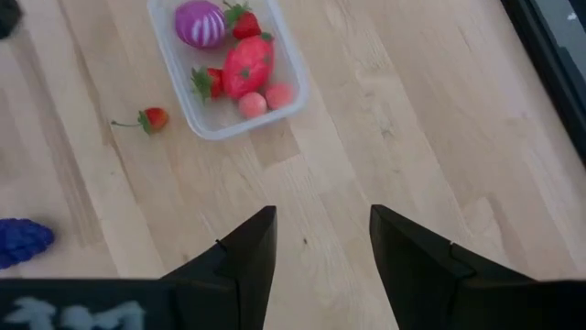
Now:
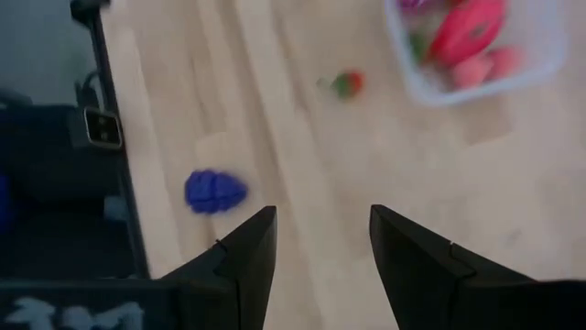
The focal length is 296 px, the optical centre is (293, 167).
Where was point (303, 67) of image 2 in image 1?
[109, 103]
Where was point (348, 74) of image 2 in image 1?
[151, 110]
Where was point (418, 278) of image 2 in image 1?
on the gripper
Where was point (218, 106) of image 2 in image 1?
[18, 148]
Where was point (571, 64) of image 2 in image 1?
[336, 95]
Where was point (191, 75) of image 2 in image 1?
out of view
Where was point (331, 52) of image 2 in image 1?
[137, 88]
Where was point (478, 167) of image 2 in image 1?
[273, 186]
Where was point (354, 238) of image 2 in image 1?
[171, 266]
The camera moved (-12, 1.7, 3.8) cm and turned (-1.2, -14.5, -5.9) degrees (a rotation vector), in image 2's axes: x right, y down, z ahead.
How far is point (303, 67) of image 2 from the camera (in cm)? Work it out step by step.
Match in image 1: (109, 103)
Lens distortion: small
Without the rotation = (109, 103) rotated by (1.2, 14.5, 5.9) degrees = (206, 91)
Shift in x = 206 − 303 = -97 px
Pixels from centre = 206 − 293 = -87 px
Depth = (focal length × move right − pixels from centre × move ahead) ÷ shift = (296 × (-12) − (-87) × 3.8) ÷ (-97) = (-3552 − (-330.6)) ÷ (-97) = -3221.4 ÷ (-97) = 33.2 cm
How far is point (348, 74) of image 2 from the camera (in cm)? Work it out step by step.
Match in image 1: (151, 110)
Lens distortion: small
Without the rotation = (151, 110) rotated by (1.2, 14.5, 5.9) degrees = (240, 99)
Shift in x = 240 − 348 = -108 px
Pixels from centre = 240 − 293 = -53 px
Depth = (focal length × move right − pixels from centre × move ahead) ÷ shift = (296 × (-12) − (-53) × 3.8) ÷ (-108) = (-3552 − (-201.4)) ÷ (-108) = -3350.6 ÷ (-108) = 31.0 cm
